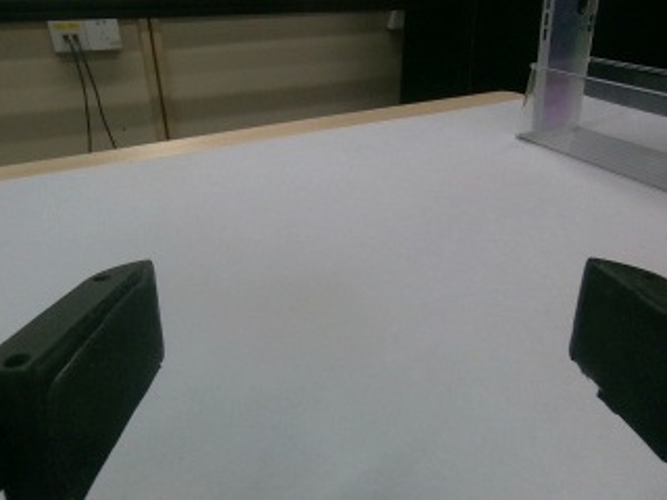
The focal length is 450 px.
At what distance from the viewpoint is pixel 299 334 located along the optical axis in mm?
223

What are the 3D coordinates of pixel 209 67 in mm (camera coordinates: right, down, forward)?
(-404, -594, 1460)

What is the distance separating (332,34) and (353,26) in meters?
0.092

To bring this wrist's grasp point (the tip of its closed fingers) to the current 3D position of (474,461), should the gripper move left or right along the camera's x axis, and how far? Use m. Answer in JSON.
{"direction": "right", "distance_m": 0.046}

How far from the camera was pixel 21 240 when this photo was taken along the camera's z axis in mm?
280

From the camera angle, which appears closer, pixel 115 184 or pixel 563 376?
pixel 563 376

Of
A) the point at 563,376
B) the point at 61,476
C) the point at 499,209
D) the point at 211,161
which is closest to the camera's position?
the point at 61,476

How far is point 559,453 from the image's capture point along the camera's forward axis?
17.6cm

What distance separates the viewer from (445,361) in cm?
21.2

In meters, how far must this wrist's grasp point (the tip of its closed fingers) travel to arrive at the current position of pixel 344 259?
0.165

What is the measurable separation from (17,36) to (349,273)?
1311 millimetres

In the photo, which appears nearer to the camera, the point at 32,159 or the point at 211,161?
the point at 211,161

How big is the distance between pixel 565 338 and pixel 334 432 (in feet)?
0.425

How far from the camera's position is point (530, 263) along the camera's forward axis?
283 mm

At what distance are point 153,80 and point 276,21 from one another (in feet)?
1.501

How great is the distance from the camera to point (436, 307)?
0.804 feet

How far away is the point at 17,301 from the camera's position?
0.233 metres

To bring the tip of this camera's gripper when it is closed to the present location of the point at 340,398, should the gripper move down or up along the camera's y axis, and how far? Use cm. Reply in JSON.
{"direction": "down", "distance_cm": 5.6}

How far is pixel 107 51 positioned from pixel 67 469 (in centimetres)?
147.0

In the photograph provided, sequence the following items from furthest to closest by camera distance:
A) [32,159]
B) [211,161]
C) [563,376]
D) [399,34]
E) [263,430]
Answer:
[399,34]
[32,159]
[211,161]
[563,376]
[263,430]

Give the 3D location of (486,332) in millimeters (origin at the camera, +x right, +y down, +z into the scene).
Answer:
(77, 42, 230)

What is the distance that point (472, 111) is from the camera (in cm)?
55.2

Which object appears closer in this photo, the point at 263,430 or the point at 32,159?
the point at 263,430

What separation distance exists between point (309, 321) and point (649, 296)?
6.57 inches

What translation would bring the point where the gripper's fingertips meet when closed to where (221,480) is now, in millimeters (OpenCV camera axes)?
(-47, 75, 47)

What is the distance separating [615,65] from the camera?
0.453m

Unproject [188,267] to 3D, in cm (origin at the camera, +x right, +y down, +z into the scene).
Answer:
(-8.6, 1.1, 26.5)
